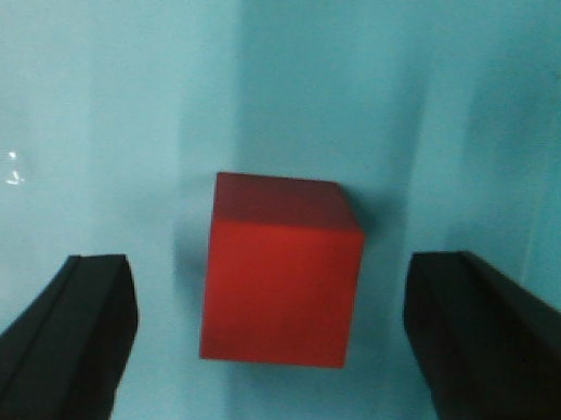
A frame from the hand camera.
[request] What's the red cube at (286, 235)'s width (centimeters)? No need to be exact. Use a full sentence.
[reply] The red cube at (286, 235) has a width of 3 cm.
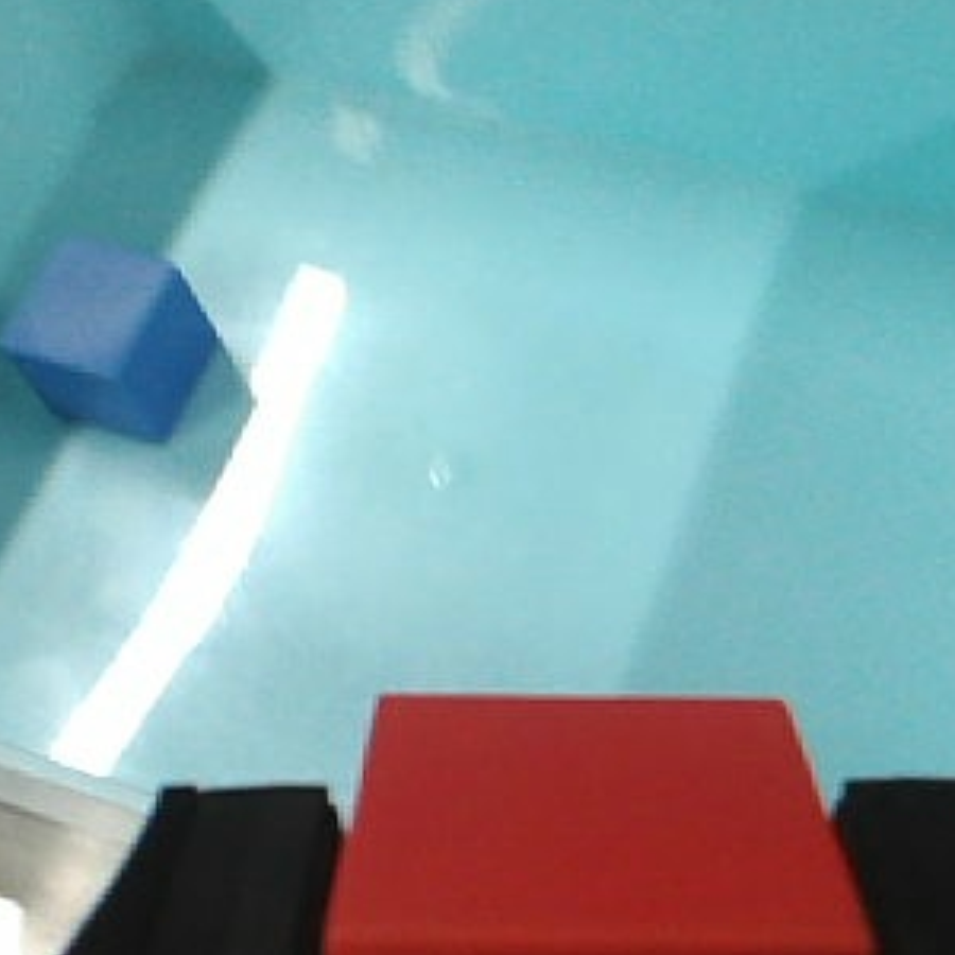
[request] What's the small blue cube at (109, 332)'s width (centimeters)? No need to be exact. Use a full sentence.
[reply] The small blue cube at (109, 332) has a width of 5 cm.
